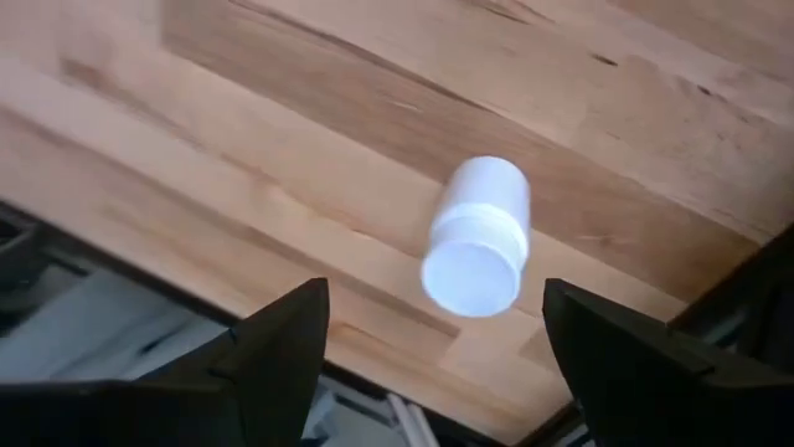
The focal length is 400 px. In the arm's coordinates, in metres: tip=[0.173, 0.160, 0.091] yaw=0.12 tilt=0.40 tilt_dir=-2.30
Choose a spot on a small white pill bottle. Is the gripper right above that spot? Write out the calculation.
Small white pill bottle: pixel (478, 236)
Where the gripper would land: (471, 207)
Gap right in the picture ≈ 0.006 m
Gap up in the picture ≈ -0.004 m
Picture right, in the arm's axes = (cos(yaw), sin(yaw)) = (cos(0.12), sin(0.12)) = (0.993, 0.120)
Picture up, in the arm's axes = (-sin(yaw), cos(yaw)) = (-0.120, 0.993)
Move = gap right · picture right + gap up · picture up = 0.006 · (0.993, 0.120) + (-0.004) · (-0.120, 0.993) = (0.006, -0.003) m
Target = tip + move = (0.173, 0.160) + (0.006, -0.003) = (0.179, 0.157) m
Length of the move = √(0.006² + (-0.003)²) = 0.007 m
Lined up (within 0.02 m)? 0.007 < 0.02, so yes
